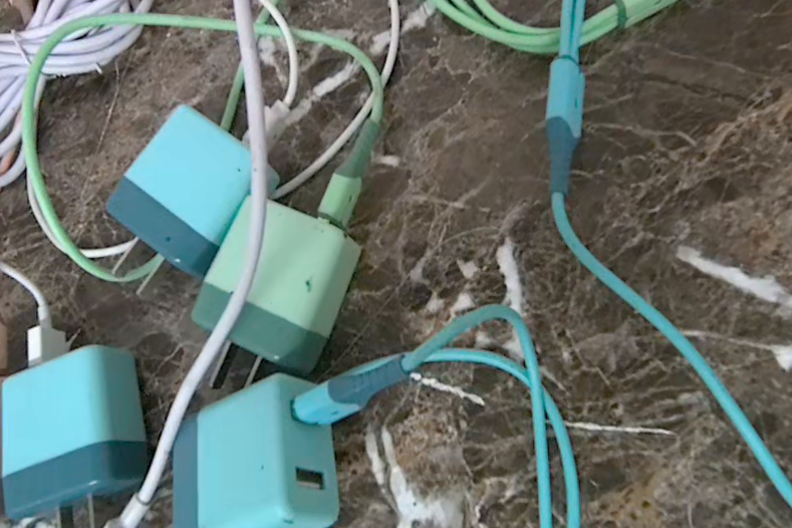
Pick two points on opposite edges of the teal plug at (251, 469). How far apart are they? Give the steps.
Physical span ≈ 4.9 cm
Edges: (174, 478), (335, 461)
Apparent span = √((335 − 174)² + (478 − 461)²) = 162 px
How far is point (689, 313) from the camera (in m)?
0.206
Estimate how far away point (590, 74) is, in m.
0.235
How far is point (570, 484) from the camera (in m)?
0.199
